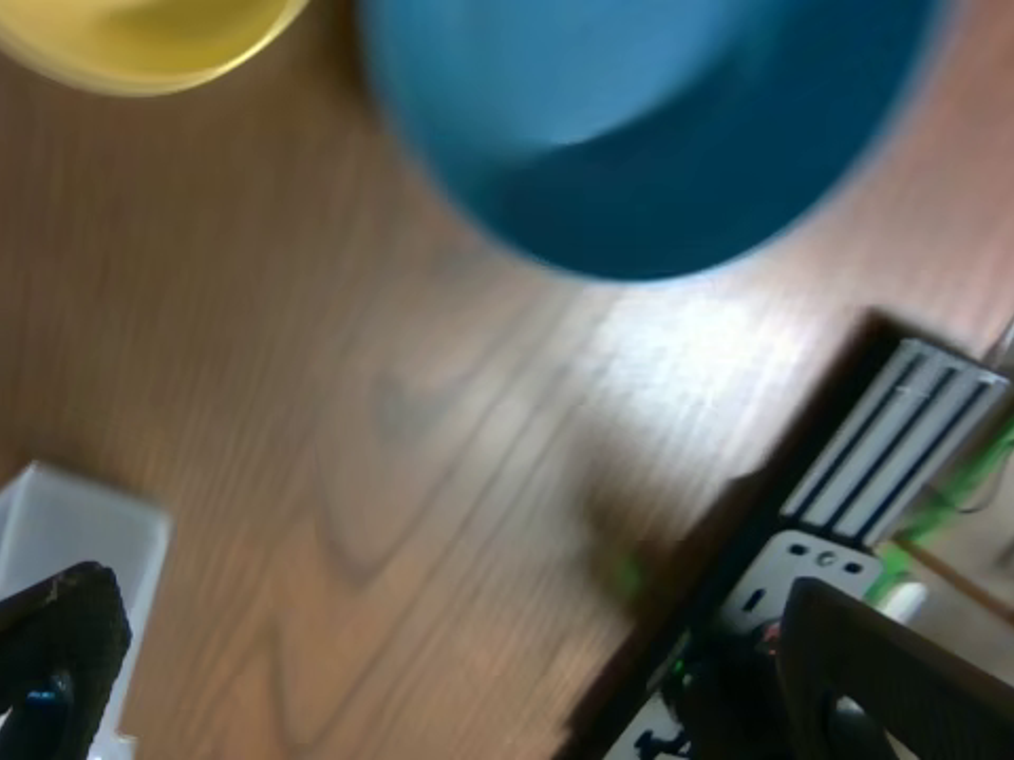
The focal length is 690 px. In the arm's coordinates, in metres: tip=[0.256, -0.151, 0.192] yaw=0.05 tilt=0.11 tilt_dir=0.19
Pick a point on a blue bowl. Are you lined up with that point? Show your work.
Blue bowl: pixel (632, 127)
Spot straight below the gripper: (392, 262)
Gap right in the picture: about 0.093 m
Gap up in the picture: about 0.053 m
Picture right, in the arm's axes = (cos(yaw), sin(yaw)) = (cos(0.05), sin(0.05)) = (0.999, 0.050)
Picture up, in the arm's axes = (-sin(yaw), cos(yaw)) = (-0.050, 0.999)
Move = gap right * picture right + gap up * picture up = 0.093 * (0.999, 0.050) + 0.053 * (-0.050, 0.999) = (0.090, 0.058) m
Target = tip + move = (0.256, -0.151) + (0.090, 0.058) = (0.346, -0.093) m
Length of the move = sqrt(0.090^2 + 0.058^2) = 0.107 m
Lined up (within 0.02 m)? 0.107 >= 0.02, so no
